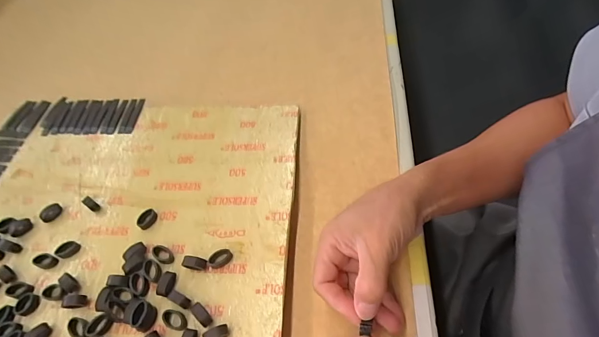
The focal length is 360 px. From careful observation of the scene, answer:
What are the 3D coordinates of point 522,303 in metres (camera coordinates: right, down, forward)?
(0.171, 0.104, 0.274)

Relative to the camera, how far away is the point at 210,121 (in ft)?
1.479

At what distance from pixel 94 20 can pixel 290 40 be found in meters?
0.337

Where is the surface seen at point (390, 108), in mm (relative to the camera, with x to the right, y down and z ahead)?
(112, -75, 441)

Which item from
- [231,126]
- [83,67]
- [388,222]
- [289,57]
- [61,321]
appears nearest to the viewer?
[388,222]

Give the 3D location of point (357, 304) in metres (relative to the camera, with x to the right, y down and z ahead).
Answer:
(0.045, 0.104, 0.275)

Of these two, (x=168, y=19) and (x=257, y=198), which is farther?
(x=168, y=19)

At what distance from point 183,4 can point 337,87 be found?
32.2cm

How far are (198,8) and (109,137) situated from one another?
10.76 inches

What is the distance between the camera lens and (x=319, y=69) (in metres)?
0.496

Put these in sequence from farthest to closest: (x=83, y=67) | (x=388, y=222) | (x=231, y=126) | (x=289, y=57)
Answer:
1. (x=83, y=67)
2. (x=289, y=57)
3. (x=231, y=126)
4. (x=388, y=222)

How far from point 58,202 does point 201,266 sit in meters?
0.199

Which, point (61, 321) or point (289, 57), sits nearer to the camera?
point (61, 321)

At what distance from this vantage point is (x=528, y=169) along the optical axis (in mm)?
291

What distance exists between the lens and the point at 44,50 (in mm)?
577

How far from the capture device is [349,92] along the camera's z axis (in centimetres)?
46.1

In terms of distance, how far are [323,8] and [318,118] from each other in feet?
0.822

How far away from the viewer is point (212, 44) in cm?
55.7

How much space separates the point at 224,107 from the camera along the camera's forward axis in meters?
0.468

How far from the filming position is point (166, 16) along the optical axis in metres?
0.596

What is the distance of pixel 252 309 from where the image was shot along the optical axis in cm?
31.0

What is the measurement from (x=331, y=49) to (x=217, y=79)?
0.558 ft

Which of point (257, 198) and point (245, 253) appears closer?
point (245, 253)
